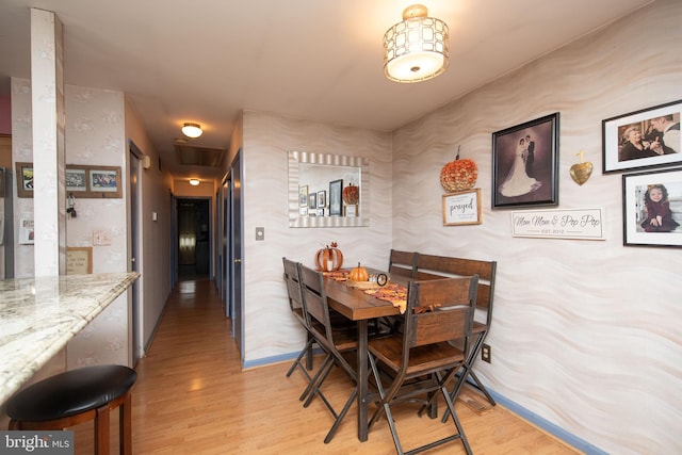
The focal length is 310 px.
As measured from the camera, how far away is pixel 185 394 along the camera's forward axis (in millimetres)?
2297

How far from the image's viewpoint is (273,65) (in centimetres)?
204

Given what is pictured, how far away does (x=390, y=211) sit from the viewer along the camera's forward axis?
3400mm

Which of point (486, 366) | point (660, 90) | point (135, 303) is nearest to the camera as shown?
point (660, 90)

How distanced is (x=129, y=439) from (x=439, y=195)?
256 centimetres

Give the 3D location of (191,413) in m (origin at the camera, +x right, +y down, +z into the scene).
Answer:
(-0.99, 1.24, 2.07)

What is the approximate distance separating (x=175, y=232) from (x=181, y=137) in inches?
134

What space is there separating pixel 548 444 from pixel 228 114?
3405 mm

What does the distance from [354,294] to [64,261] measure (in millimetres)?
1573

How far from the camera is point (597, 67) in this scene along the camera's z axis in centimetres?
167

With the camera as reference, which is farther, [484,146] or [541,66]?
[484,146]

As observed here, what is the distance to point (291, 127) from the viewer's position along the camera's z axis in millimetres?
2967

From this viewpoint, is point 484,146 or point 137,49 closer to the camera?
point 137,49

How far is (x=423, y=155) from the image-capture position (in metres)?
2.94

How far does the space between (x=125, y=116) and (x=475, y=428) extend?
3328mm

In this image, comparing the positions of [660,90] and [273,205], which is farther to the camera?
[273,205]

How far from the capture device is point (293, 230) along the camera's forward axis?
9.78 ft

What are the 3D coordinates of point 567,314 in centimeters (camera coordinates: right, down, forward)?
(131, 50, 180)

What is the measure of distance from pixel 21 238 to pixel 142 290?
1.02 m

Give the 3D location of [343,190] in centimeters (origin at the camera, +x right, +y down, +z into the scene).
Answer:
(3, -38, 321)

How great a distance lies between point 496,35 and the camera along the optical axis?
1.71 meters

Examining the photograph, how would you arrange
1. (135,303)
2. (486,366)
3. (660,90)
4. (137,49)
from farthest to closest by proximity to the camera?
(135,303) → (486,366) → (137,49) → (660,90)

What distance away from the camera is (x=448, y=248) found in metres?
2.64
